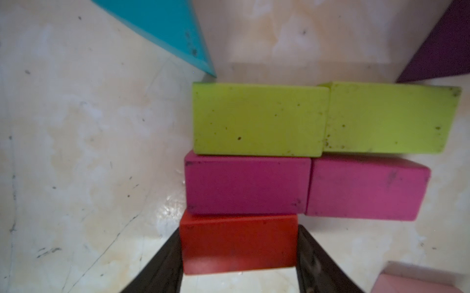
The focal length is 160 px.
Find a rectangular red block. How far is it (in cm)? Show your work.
Position in the image: (224, 243)
Endpoints: (181, 242), (296, 246)
Span in pixels = sqrt((296 - 181)^2 + (246 - 242)^2) = 115 px
Physical span: about 6.0 cm
Depth = focal length * physical span / span in pixels = 160 * 6.0 / 115 = 8.3 cm
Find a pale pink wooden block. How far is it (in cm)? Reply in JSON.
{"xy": [395, 282], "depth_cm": 10.7}
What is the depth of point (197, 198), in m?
0.081
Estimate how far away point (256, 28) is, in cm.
7.9
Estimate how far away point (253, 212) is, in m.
0.084
